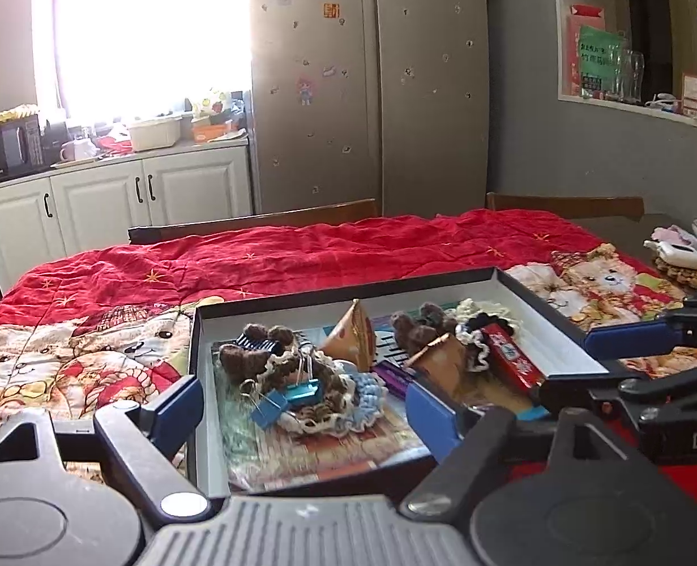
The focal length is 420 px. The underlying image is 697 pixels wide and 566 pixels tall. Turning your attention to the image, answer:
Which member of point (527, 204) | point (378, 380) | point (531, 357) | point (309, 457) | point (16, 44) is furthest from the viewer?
point (16, 44)

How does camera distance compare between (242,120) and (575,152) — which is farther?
(242,120)

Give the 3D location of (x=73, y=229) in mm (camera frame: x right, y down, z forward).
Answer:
(-1211, -240, 1571)

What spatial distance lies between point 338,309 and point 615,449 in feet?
1.110

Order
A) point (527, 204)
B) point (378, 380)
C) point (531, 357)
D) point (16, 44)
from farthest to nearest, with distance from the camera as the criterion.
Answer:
point (16, 44) > point (527, 204) > point (531, 357) > point (378, 380)

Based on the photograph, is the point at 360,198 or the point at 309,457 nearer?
the point at 309,457

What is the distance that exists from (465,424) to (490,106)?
1.756 m

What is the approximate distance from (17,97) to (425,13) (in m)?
2.006

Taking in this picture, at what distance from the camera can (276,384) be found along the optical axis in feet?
0.988

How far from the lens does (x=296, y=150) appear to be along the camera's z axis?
1.386 meters

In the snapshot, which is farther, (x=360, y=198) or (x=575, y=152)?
(x=360, y=198)

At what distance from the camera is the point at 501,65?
1.443m

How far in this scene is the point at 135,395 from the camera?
30.5 centimetres

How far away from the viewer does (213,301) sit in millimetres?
460

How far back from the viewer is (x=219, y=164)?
166.4cm

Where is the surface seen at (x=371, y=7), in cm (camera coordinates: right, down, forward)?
(9.9, -95.1, 123.7)

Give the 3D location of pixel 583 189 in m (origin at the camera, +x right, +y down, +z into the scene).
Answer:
(0.777, -0.302, 1.208)

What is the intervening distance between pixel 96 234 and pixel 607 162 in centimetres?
198.9

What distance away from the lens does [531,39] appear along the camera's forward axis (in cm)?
125.5

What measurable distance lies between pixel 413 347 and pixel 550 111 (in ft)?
4.322

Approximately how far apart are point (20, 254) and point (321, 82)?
1560 mm

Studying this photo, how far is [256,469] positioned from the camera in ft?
0.807

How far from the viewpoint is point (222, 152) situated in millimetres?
1651
